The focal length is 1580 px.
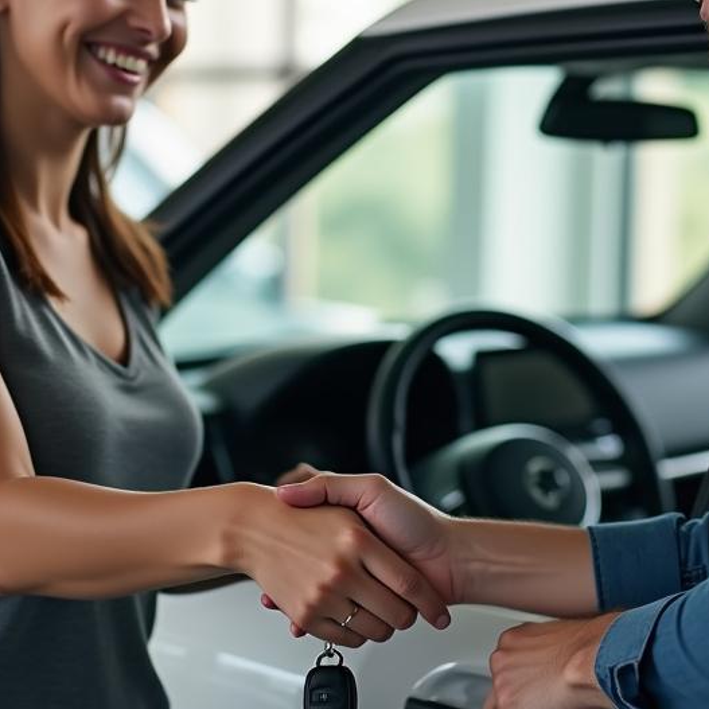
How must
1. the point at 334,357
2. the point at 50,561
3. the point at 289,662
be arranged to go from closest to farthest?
the point at 50,561 → the point at 289,662 → the point at 334,357

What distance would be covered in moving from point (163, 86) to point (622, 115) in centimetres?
742

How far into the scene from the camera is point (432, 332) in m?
2.08

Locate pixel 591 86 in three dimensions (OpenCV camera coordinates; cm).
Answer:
(32, -36, 212)

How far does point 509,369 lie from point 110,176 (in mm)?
911

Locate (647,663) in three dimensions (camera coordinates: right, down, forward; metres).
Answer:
(0.19, 0.20, 1.04)

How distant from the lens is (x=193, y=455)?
1557mm

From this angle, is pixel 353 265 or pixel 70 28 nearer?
pixel 70 28

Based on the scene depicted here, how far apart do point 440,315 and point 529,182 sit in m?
5.24

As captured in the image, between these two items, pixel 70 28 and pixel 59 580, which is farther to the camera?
pixel 70 28

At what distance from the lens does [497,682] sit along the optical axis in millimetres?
1189

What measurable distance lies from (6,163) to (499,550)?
0.62 metres

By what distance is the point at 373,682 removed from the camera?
4.44ft

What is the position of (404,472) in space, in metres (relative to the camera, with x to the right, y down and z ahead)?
(0.06, 0.14, 1.88)

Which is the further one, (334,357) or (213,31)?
(213,31)

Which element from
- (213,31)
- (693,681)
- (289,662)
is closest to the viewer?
(693,681)

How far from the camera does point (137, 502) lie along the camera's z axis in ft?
3.97

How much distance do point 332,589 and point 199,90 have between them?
831cm

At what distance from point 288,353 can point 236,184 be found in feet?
1.28

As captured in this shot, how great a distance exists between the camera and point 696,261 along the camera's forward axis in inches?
282

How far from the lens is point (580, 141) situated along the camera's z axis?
2.16 m

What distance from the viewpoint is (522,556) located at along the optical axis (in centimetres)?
124

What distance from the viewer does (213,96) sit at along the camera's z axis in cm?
917
